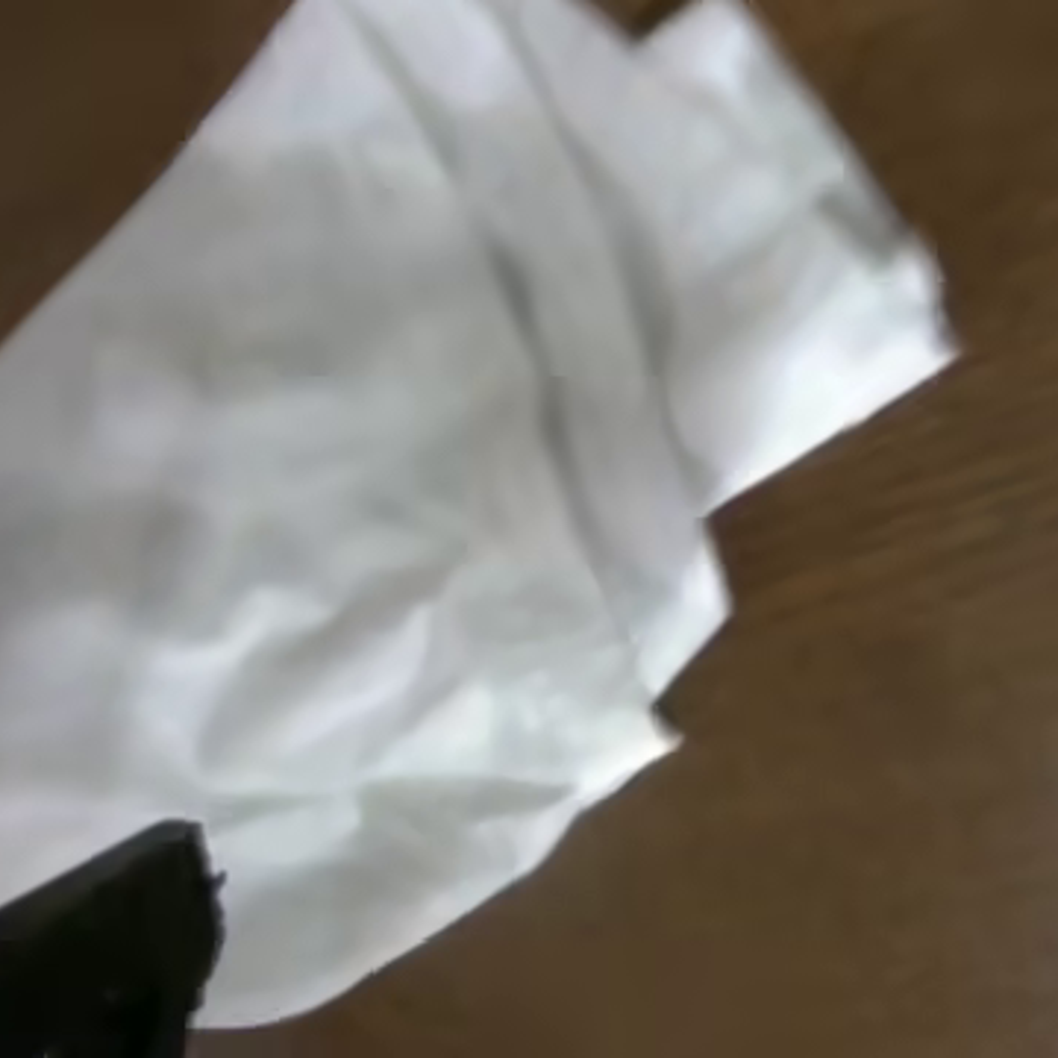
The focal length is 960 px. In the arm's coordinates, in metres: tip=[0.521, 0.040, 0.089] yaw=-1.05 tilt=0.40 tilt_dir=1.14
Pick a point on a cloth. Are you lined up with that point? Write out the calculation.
Cloth: at (280, 589)
Spot straight below the gripper: (765, 653)
Offset right in the picture ≈ -0.101 m
Offset up in the picture ≈ 0.009 m
Picture right, in the arm's axes = (cos(yaw), sin(yaw)) = (cos(-1.05), sin(-1.05)) = (0.498, -0.867)
Picture up, in the arm's axes = (-sin(yaw), cos(yaw)) = (0.867, 0.498)
Move = offset right · picture right + offset up · picture up = -0.101 · (0.498, -0.867) + 0.009 · (0.867, 0.498) = (-0.042, 0.092) m
Target = tip + move = (0.521, 0.040) + (-0.042, 0.092) = (0.479, 0.132) m
Distance to move = √((-0.042)² + 0.092²) = 0.101 m
Lined up (within 0.02 m)? 0.101 ≥ 0.02, so no
